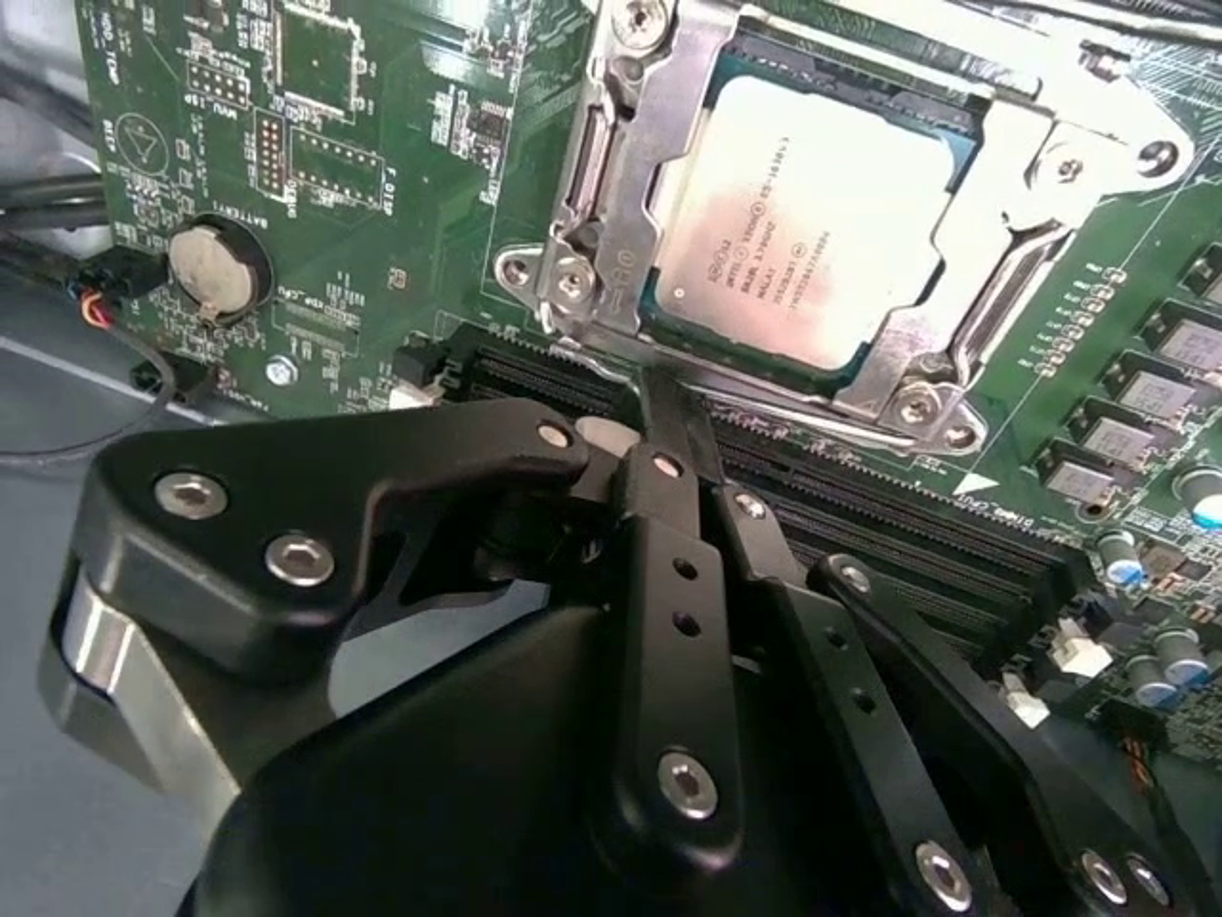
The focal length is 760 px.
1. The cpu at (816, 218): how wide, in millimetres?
44 millimetres
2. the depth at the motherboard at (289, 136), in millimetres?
150 millimetres
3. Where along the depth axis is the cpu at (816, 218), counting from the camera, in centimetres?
12.6 centimetres
